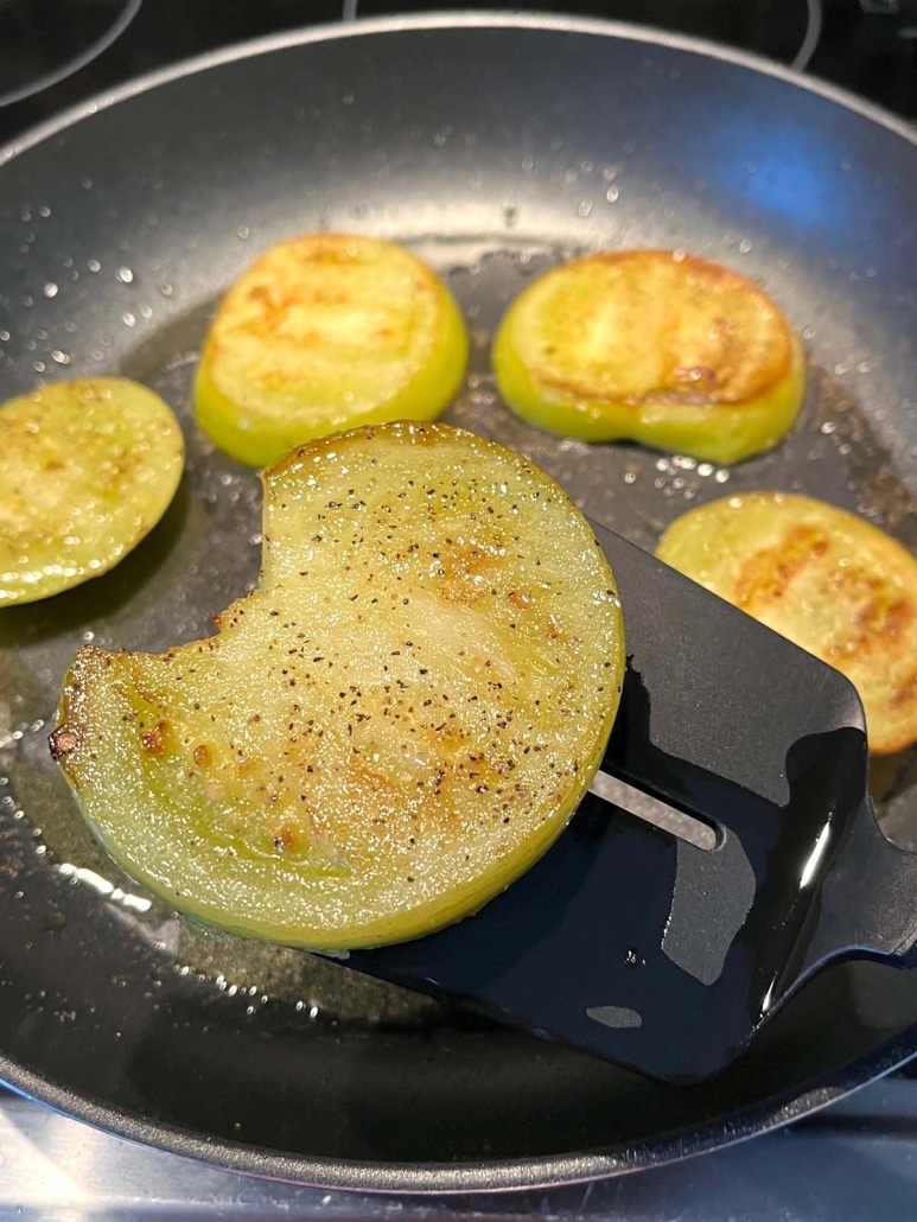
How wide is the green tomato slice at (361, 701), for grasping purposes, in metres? 0.078 m.
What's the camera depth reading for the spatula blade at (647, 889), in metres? 0.210 m.
